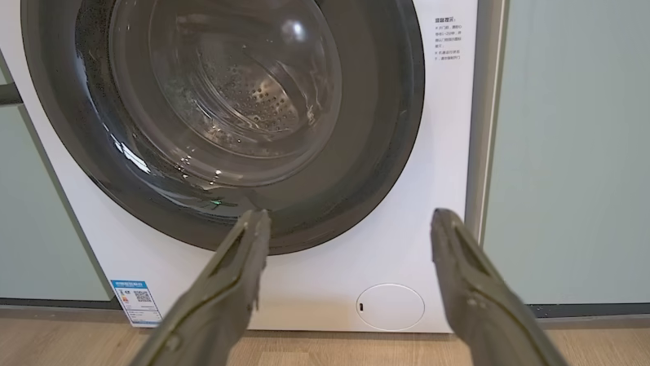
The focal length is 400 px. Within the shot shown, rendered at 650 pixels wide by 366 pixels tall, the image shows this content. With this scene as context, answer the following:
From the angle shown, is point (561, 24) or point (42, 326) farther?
point (42, 326)

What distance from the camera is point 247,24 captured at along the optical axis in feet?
1.59

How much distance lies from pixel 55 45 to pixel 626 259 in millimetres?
847

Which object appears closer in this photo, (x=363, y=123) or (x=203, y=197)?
(x=363, y=123)

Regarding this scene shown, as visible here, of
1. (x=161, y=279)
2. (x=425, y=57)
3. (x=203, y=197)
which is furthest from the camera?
(x=161, y=279)

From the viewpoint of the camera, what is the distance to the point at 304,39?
47.6cm

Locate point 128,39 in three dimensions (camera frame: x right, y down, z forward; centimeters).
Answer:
(-24.7, -18.1, 50.3)

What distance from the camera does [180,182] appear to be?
1.920 ft

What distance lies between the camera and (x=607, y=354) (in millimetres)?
653

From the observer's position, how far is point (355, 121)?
49.4cm

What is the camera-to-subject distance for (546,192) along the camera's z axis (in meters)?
0.55

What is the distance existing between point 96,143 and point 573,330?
82.5 centimetres

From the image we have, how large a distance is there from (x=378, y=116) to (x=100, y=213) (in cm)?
46.2

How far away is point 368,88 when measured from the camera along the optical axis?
1.542 feet

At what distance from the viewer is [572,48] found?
1.487 feet

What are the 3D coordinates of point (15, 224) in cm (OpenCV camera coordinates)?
(-52.2, 7.0, 70.0)

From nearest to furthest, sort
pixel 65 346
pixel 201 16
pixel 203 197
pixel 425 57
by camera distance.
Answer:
pixel 425 57
pixel 201 16
pixel 203 197
pixel 65 346

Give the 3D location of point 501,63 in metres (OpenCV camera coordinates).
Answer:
(0.214, -0.145, 0.470)

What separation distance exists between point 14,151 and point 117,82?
0.23 metres

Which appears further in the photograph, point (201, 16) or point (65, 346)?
point (65, 346)

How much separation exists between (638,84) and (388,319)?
1.652 feet

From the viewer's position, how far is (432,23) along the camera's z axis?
0.44 m
